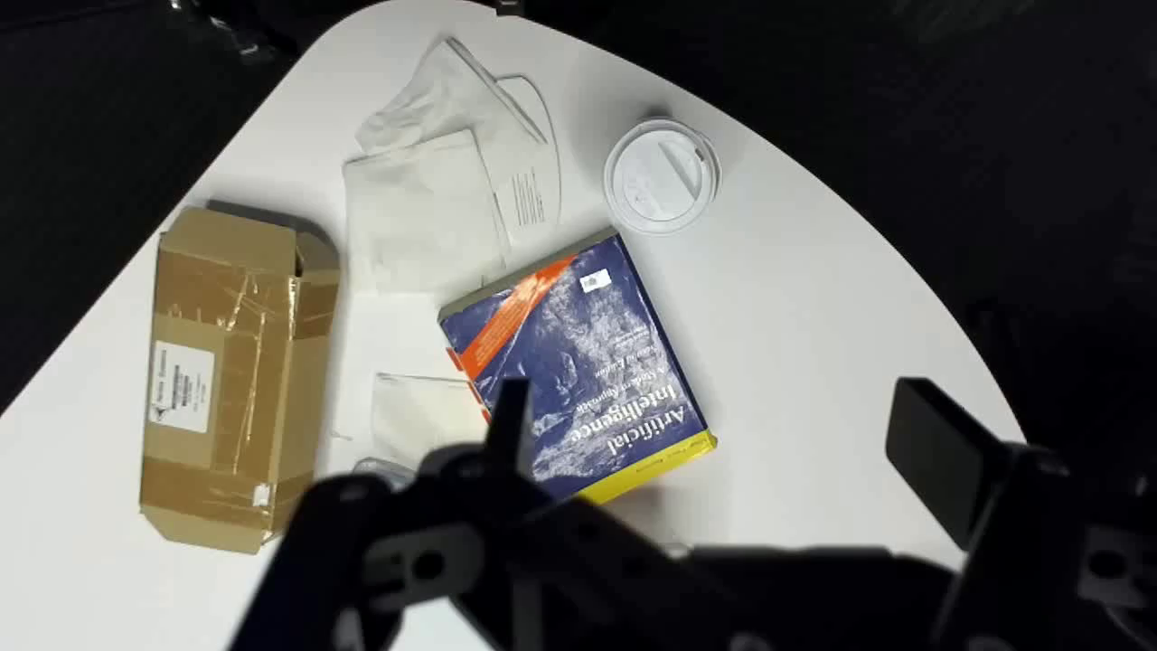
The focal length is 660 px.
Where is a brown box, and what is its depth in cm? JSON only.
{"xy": [247, 269], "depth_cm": 54.9}
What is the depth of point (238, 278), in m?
0.550
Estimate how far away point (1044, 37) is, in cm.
130.7
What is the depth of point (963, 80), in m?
1.319
